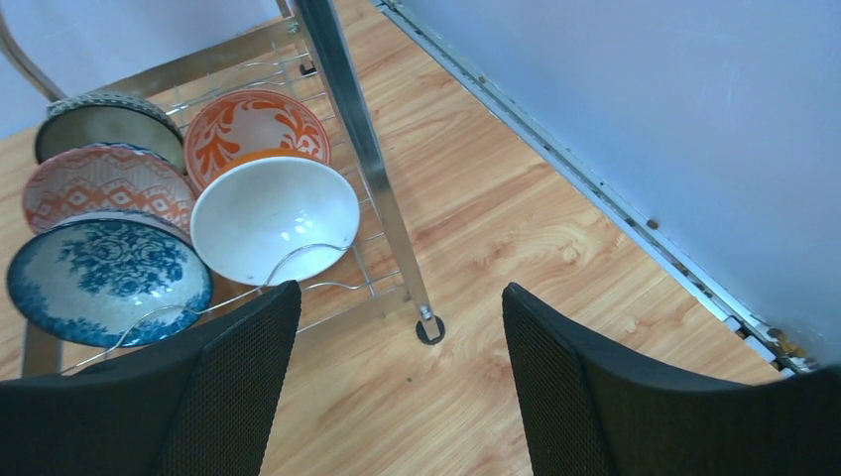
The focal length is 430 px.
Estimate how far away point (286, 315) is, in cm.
13.5
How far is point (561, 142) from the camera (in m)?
0.46
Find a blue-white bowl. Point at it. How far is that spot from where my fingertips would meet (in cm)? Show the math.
Where the fingertips would meet: at (399, 292), depth ≈ 14.9 cm
Blue-white bowl: at (100, 270), depth ≈ 32.1 cm
Ahead = object depth − fingertip depth = 32.1 − 14.9 = 17.2 cm
Right of the fingertips ≈ -23.4 cm
Down from the fingertips ≈ 0.7 cm
Straight-line distance = √(ahead² + right² + down²) = √(17.2² + (-23.4)² + 0.7²) = 29.0 cm
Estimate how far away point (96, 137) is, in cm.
36.5
